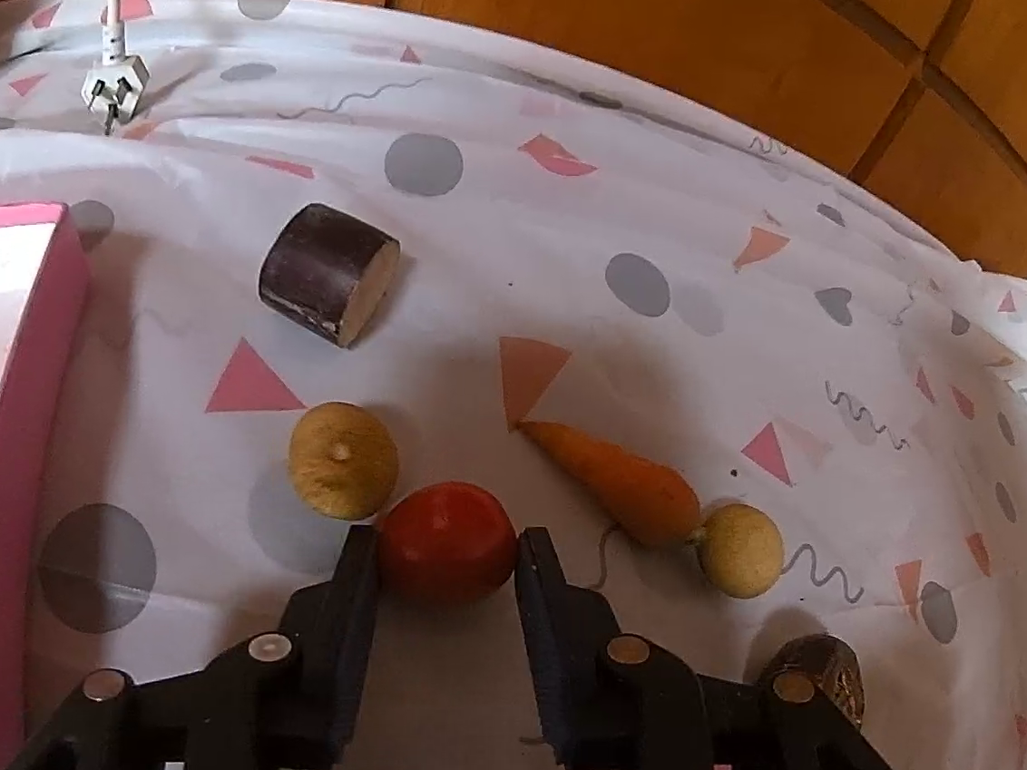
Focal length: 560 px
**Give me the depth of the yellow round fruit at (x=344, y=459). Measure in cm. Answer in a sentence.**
In camera coordinates, the yellow round fruit at (x=344, y=459) has a depth of 11.7 cm.

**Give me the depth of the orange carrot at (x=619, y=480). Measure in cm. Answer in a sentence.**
In camera coordinates, the orange carrot at (x=619, y=480) has a depth of 14.6 cm.

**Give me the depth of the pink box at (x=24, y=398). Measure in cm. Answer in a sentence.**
In camera coordinates, the pink box at (x=24, y=398) has a depth of 10.1 cm.

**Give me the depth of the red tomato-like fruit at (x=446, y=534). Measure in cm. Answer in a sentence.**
In camera coordinates, the red tomato-like fruit at (x=446, y=534) has a depth of 10.9 cm.

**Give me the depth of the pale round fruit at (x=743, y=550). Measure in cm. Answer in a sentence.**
In camera coordinates, the pale round fruit at (x=743, y=550) has a depth of 13.6 cm.

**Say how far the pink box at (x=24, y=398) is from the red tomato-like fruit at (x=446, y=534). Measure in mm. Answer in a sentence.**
Measured point to point, the pink box at (x=24, y=398) and the red tomato-like fruit at (x=446, y=534) are 100 mm apart.

